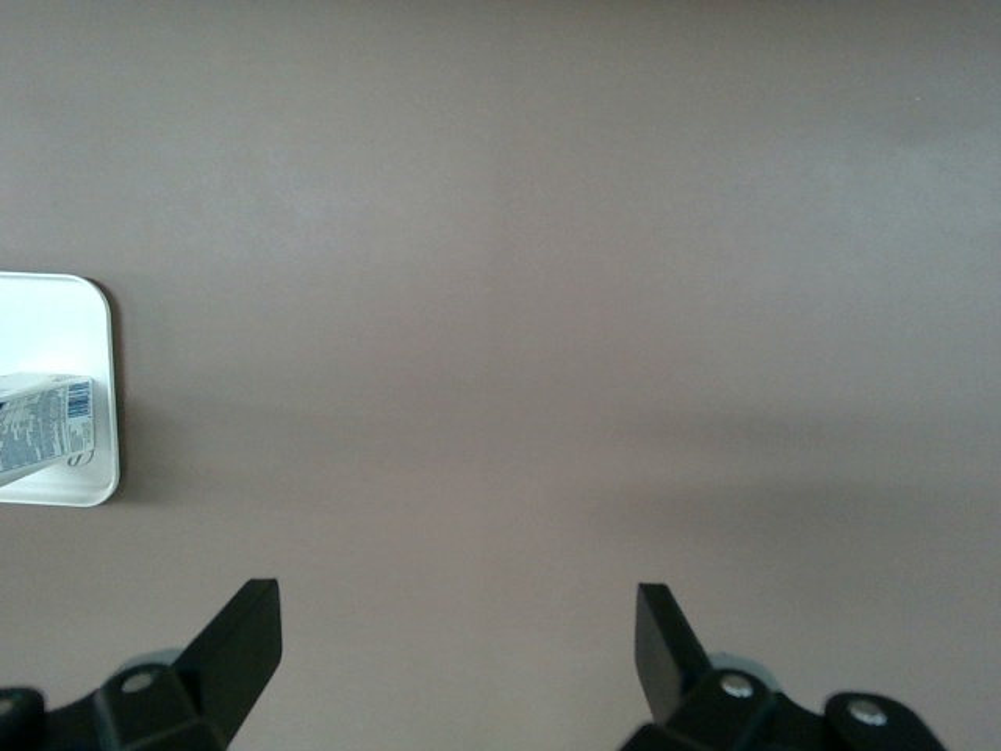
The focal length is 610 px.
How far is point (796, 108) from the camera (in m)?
0.507
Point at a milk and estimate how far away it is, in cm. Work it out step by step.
Pixel: (41, 424)
Opposite edges: (46, 374), (46, 467)
Size in the image = 467 - 374 = 93 px
Real size: about 8.1 cm
Depth = focal length * real size / size in the image = 610 * 8.1 / 93 = 53.1 cm
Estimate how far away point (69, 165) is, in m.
0.537
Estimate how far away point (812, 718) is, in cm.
10.3
